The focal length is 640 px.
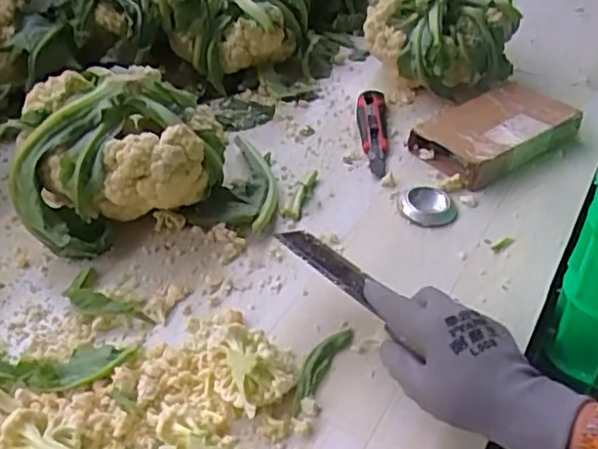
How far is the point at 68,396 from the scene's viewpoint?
19.99 inches

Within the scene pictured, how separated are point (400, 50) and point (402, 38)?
0.018 m

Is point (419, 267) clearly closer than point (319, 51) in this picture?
Yes

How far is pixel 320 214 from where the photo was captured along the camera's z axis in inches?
27.69

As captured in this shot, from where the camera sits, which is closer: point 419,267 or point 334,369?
point 334,369

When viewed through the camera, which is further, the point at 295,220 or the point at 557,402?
the point at 295,220

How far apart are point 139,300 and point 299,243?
0.533 feet

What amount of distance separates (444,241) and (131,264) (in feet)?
1.063

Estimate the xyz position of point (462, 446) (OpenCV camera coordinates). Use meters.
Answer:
(0.126, 0.170, 0.484)

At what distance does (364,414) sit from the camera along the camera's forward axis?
0.506 meters

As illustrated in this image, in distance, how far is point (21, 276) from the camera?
628mm

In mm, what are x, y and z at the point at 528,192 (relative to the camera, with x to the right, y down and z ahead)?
(272, -38, 746)

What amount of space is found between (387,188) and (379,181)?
1.4 cm

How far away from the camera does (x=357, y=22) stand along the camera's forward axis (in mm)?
1163

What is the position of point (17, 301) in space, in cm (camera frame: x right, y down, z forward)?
(-26.5, 7.2, 60.6)

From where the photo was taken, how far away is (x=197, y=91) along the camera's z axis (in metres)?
0.923

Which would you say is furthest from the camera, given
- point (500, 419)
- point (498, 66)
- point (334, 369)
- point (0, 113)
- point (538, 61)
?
point (538, 61)

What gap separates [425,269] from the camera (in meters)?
0.645

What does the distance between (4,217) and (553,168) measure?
0.656 meters

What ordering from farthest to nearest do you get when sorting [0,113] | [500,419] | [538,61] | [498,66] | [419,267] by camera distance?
[538,61] > [498,66] > [0,113] > [419,267] > [500,419]

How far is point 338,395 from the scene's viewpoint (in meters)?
0.521

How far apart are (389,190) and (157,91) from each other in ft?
0.926

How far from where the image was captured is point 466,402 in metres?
0.414
